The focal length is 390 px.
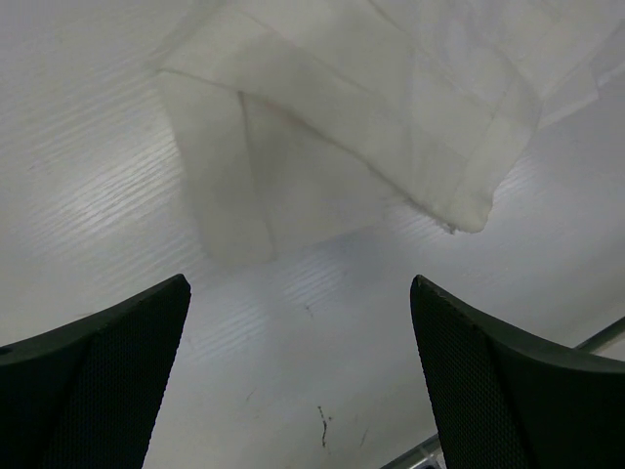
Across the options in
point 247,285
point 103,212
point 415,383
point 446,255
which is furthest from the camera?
point 415,383

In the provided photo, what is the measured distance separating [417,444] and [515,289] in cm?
15.6

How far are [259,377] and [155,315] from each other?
0.595 feet

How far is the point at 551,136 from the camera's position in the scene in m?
0.280

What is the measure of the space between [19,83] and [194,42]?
0.097 metres

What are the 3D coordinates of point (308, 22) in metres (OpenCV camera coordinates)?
(-0.003, -0.129, 0.228)

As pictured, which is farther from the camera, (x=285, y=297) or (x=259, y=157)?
(x=285, y=297)

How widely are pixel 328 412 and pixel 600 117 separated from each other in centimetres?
30.6

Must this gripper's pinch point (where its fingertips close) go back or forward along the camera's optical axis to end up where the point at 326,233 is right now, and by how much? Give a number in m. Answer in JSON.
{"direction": "forward", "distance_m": 0.114}

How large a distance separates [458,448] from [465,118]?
22.1 cm

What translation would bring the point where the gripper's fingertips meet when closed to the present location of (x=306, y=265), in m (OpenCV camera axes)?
(0.002, 0.002, 0.117)

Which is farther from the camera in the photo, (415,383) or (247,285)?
(415,383)

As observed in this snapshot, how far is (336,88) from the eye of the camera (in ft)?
0.791

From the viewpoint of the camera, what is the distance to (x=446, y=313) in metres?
0.106

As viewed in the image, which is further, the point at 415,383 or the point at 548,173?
the point at 415,383

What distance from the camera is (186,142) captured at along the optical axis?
0.231 meters

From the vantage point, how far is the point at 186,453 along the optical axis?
0.284 m

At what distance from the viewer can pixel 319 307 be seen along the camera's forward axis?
10.88 inches

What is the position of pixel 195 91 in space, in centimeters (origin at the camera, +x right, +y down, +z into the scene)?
(-6.9, -8.7, 22.5)

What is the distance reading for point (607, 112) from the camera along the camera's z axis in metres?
0.286

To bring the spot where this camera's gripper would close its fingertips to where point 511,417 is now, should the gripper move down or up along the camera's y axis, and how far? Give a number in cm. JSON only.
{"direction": "down", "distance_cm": 1.7}

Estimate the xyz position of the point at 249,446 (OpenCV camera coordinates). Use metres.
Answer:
(-0.049, 0.160, 0.293)

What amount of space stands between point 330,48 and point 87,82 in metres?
0.142

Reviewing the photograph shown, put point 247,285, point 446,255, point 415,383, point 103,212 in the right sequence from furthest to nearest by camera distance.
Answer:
point 415,383 > point 446,255 > point 247,285 > point 103,212

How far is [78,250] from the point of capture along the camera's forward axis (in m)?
0.233

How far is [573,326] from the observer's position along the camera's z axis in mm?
333

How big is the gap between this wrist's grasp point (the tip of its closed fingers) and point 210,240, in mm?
117
